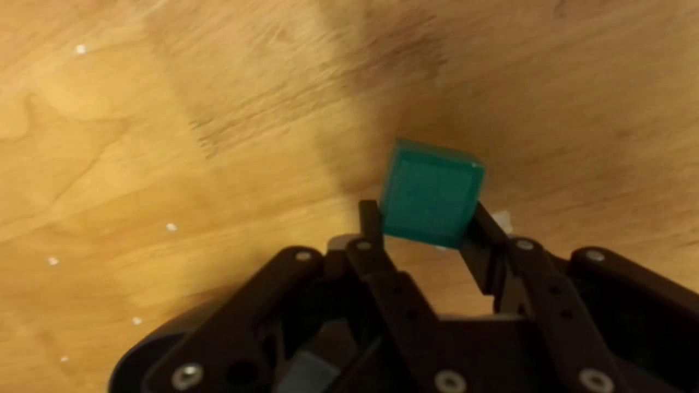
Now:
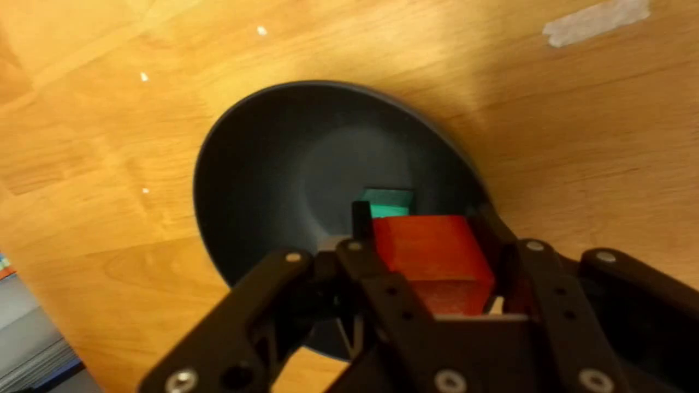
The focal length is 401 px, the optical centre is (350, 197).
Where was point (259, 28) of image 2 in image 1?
[168, 225]
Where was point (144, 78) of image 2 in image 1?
[53, 262]
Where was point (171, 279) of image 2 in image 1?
out of view
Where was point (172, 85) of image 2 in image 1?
[83, 269]
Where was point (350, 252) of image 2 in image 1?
on the gripper
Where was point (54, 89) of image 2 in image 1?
out of view
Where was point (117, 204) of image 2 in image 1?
[32, 373]
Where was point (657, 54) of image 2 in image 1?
hidden
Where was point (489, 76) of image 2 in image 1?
hidden
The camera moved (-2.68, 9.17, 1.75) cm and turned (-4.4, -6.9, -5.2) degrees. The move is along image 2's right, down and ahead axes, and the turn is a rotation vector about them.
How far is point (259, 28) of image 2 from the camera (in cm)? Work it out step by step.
Same point in image 1: (168, 225)
Lens distortion: small
With the camera's turn undone = (168, 225) rotated by (4.4, 6.9, 5.2) degrees = (223, 180)
Parallax in y = 180 − 28 = 152 px
Pixels from centre = 180 − 197 = -17 px
Depth = (focal length × move down − pixels from centre × move ahead) / parallax = (401 × 9.17 − (-17) × 1.75) / 152 = (3677.17 − (-29.75)) / 152 = 3706.92 / 152 = 24.4 cm
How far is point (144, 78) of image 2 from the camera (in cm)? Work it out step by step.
Same point in image 1: (53, 262)
Lens distortion: small
With the camera's turn undone = (53, 262) rotated by (4.4, 6.9, 5.2) degrees = (121, 204)
Parallax in y = 204 − 78 = 126 px
Pixels from centre = 204 − 197 = 7 px
Depth = (focal length × move down − pixels from centre × move ahead) / parallax = (401 × 9.17 − 7 × 1.75) / 126 = (3677.17 − 12.25) / 126 = 3664.92 / 126 = 29.1 cm
